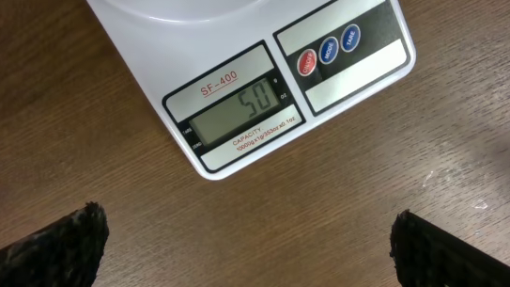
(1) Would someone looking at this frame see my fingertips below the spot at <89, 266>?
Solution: no
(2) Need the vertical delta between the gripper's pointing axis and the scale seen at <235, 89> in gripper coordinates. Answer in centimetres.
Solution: up: 0.9 cm
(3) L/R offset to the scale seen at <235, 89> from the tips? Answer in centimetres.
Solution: left: 1.1 cm
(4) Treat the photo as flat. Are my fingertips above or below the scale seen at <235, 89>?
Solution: below
